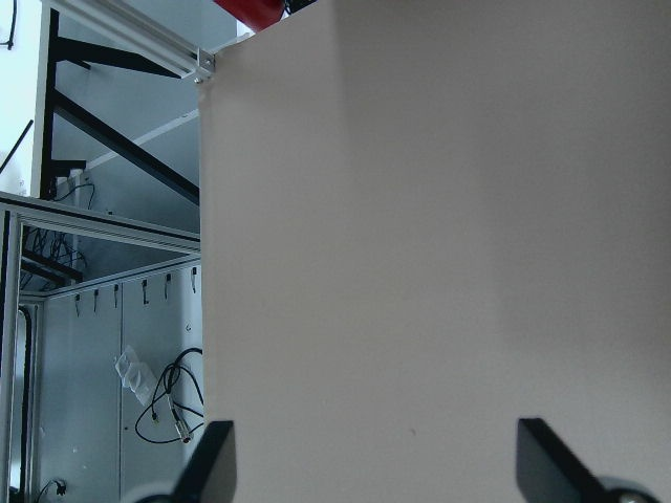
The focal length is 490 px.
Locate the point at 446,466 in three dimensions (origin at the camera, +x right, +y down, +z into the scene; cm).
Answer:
(8.6, 16.6, 38.1)

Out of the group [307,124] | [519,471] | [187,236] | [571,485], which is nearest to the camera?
[571,485]

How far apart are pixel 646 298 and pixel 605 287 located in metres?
0.026

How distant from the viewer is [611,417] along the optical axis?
1.060 ft

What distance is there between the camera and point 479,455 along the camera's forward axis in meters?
0.366

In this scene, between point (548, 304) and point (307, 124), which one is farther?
point (307, 124)

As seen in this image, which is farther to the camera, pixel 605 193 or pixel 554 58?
pixel 554 58

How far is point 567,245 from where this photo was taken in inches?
14.58

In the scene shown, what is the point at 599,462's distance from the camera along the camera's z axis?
32.2 cm

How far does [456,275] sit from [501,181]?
8.7 cm

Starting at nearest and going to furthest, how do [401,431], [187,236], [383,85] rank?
[401,431] < [383,85] < [187,236]

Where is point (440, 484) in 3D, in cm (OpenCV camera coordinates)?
(8.2, 17.9, 38.0)

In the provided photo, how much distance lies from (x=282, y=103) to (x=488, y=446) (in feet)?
1.373

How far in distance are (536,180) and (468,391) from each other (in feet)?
0.580

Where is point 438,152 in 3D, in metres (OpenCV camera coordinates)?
(0.093, -0.093, 0.444)

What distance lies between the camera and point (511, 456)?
14.01 inches

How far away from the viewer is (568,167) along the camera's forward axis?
382 mm

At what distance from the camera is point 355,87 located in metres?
0.515

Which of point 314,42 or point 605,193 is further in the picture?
point 314,42

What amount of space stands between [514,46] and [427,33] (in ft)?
0.302

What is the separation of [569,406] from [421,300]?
139 millimetres

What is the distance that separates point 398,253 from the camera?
0.448 metres

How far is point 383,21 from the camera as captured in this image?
513 millimetres
